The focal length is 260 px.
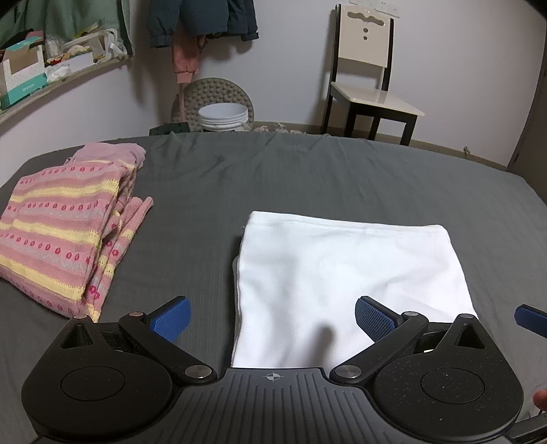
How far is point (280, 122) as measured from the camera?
4.958ft

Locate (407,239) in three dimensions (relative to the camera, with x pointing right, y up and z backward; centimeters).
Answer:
(13.4, 0.1, -23.1)

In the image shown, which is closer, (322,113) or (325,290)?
(325,290)

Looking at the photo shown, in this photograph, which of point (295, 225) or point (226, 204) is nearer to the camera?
point (295, 225)

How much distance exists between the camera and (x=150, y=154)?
38.4 cm

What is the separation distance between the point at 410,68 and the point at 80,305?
1.86m

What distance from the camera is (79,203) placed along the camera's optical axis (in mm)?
204

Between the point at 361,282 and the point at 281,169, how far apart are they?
0.23m

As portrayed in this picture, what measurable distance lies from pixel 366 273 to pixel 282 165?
0.760 feet

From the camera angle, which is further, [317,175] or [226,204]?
[317,175]

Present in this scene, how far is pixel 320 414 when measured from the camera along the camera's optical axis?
48 millimetres

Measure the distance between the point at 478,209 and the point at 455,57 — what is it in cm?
163.3

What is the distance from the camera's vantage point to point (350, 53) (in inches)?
43.54

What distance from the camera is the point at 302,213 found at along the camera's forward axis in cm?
30.7

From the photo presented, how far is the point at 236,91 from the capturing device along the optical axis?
1325 mm

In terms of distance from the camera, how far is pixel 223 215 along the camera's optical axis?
0.967 feet

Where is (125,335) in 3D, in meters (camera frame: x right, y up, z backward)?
(-0.056, -0.037, -0.082)

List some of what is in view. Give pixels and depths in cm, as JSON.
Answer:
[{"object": "grey sheet", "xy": [308, 177], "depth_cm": 36.0}, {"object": "striped pink knit", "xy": [58, 239], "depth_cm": 18.3}, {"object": "white garment", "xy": [342, 273], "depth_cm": 20.4}]
